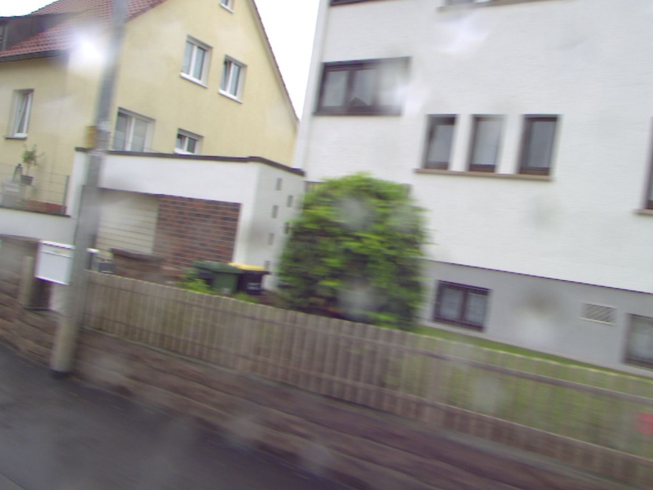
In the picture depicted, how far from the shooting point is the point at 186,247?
37.6 ft

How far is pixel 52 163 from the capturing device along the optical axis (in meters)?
15.6

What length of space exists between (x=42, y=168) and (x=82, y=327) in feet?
38.4

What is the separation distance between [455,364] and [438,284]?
4.04 meters

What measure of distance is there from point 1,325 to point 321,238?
4.56 m

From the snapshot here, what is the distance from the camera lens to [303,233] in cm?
422

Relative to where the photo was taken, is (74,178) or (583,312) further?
(74,178)

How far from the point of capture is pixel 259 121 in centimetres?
2088

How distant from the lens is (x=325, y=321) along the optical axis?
3.97m

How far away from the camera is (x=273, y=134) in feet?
70.3

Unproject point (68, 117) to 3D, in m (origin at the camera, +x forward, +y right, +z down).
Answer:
(15.71, -6.64, -3.18)

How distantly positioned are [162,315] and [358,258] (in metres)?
1.93

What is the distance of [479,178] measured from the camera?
8.88m

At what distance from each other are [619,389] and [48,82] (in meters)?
16.0

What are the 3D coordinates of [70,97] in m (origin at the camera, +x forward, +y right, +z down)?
(15.69, -6.58, -3.65)

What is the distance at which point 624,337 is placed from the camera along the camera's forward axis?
24.0 ft

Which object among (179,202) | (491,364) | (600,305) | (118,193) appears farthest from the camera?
(118,193)

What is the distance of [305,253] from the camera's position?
13.9 feet

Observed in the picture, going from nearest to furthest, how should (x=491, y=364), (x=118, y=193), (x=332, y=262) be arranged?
1. (x=332, y=262)
2. (x=491, y=364)
3. (x=118, y=193)

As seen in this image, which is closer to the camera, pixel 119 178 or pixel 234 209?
pixel 234 209

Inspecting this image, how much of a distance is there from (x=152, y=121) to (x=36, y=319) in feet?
41.5

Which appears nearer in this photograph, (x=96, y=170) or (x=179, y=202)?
(x=96, y=170)

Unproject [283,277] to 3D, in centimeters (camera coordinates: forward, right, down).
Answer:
(434, -32, 23)
